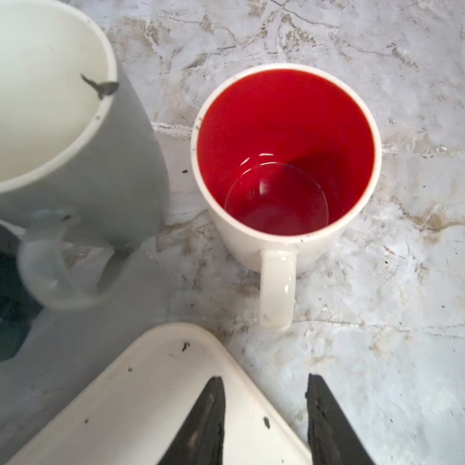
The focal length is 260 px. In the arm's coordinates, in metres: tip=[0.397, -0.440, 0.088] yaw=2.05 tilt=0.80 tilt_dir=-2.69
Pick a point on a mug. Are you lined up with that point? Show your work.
Mug: at (284, 161)
Going straight down, the gripper lands at: (262, 372)
Error right in the picture ≈ 0.014 m
Error up in the picture ≈ 0.126 m
Picture right, in the arm's axes = (cos(yaw), sin(yaw)) = (cos(2.05), sin(2.05)) = (-0.461, 0.887)
Picture up, in the arm's axes = (-sin(yaw), cos(yaw)) = (-0.887, -0.461)
Move = error right × picture right + error up × picture up = 0.014 × (-0.461, 0.887) + 0.126 × (-0.887, -0.461) = (-0.118, -0.046) m
New position = tip + move = (0.397, -0.440) + (-0.118, -0.046) = (0.279, -0.486) m
Length of the move = √((-0.118)² + (-0.046)²) = 0.127 m
Lined up (within 0.02 m)? 0.127 ≥ 0.02, so no
